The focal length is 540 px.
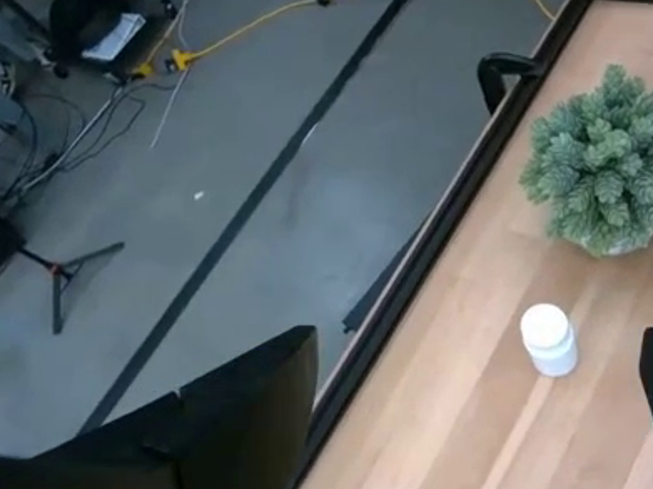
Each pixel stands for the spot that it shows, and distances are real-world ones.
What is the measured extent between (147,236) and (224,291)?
534 millimetres

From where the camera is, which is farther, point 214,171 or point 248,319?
point 214,171

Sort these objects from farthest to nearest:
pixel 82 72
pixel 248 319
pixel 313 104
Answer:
pixel 82 72 → pixel 313 104 → pixel 248 319

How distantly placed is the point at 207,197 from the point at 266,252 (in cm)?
44.8

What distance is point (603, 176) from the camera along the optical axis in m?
0.381

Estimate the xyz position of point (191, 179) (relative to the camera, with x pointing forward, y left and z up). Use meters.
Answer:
(2.343, 0.544, 0.267)

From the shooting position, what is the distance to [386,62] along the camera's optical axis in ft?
7.192

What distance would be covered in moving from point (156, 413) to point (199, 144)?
97.53 inches

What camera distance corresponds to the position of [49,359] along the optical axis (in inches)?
83.79

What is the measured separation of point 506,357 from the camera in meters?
0.464

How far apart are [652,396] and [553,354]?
341mm

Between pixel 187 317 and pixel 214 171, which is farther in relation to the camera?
pixel 214 171

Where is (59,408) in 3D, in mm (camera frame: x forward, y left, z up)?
(1967, 890, -555)

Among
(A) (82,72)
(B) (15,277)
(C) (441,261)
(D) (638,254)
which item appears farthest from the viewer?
(A) (82,72)

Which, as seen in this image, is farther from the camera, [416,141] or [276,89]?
[276,89]

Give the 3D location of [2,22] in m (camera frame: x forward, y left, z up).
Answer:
(3.244, 1.731, 1.203)

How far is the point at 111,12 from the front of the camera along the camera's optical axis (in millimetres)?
3109

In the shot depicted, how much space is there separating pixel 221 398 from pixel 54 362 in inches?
89.56

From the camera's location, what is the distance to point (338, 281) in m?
1.712

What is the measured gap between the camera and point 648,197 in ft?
1.198

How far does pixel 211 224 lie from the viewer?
2.126m

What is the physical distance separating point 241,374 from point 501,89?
2.077 feet

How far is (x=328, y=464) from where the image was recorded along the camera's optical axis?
19.42 inches
